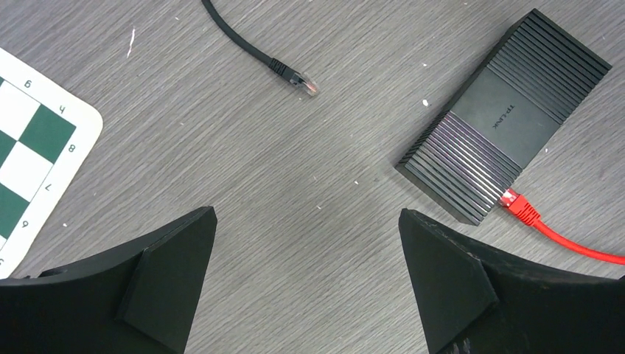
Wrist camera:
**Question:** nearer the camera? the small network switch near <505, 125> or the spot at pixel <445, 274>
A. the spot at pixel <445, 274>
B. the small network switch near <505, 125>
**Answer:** A. the spot at pixel <445, 274>

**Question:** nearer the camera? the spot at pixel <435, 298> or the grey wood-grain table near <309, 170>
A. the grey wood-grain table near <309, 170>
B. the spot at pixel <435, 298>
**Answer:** B. the spot at pixel <435, 298>

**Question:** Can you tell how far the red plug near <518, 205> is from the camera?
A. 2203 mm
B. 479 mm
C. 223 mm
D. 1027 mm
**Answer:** C. 223 mm

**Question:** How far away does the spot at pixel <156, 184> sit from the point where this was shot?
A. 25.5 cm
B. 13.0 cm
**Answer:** A. 25.5 cm

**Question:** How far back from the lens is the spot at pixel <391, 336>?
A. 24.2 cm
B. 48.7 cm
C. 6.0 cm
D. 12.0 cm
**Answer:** A. 24.2 cm

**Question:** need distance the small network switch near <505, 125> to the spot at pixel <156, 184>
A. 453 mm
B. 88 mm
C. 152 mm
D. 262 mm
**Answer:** D. 262 mm

